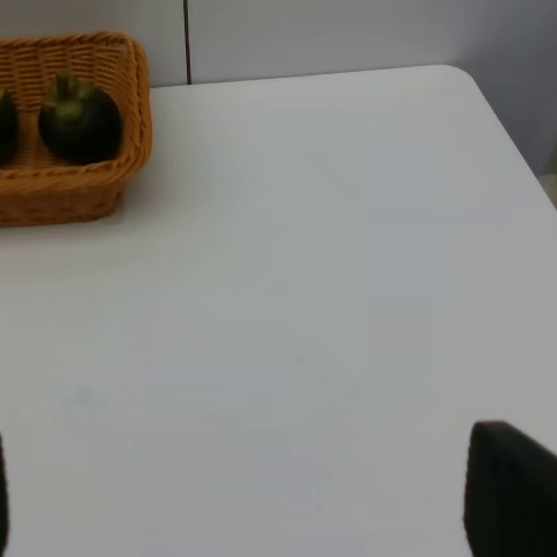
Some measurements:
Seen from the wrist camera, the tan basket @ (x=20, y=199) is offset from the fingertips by 0.143m left.
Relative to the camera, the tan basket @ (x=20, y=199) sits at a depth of 0.506m.
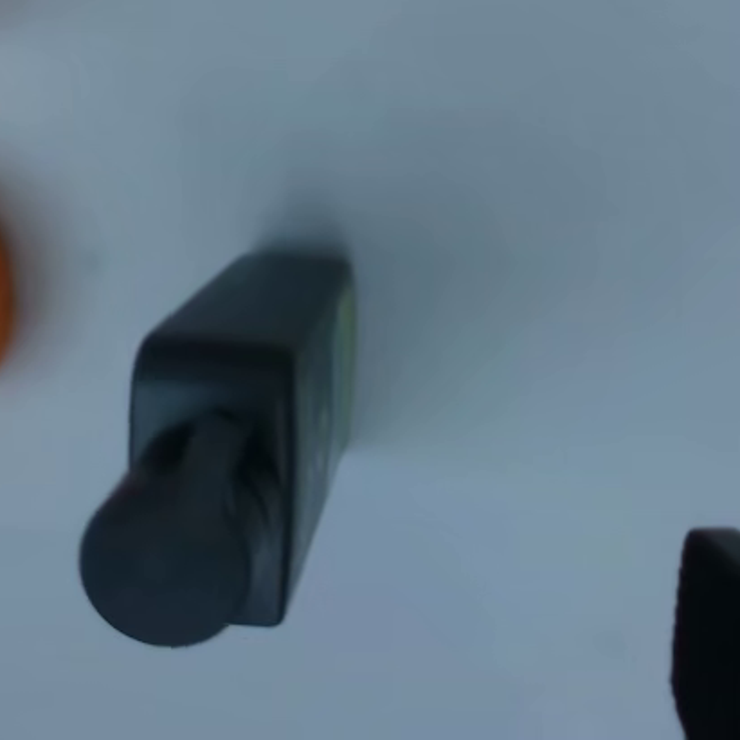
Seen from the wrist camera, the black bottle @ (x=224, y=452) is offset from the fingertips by 0.015m left.
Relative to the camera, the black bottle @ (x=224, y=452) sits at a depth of 0.197m.
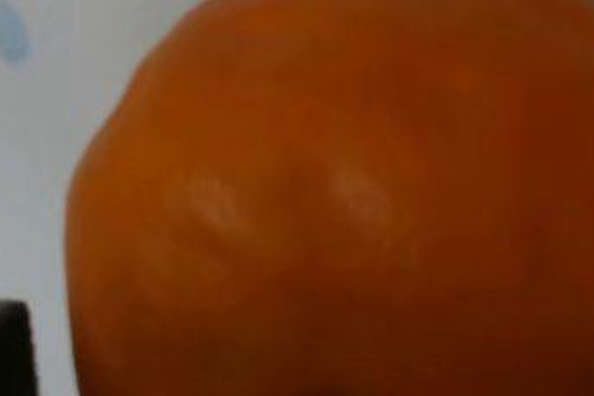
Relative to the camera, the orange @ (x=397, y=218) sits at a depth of 0.086m.
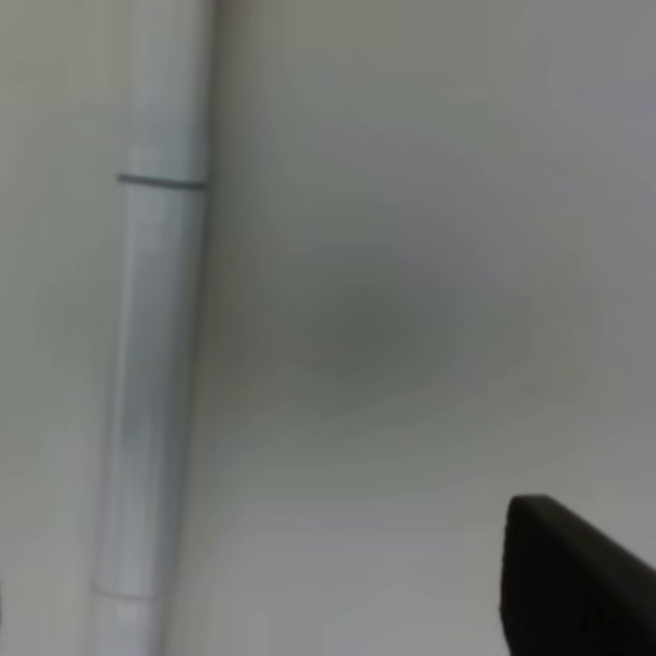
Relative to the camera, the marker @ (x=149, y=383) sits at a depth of 0.158m.
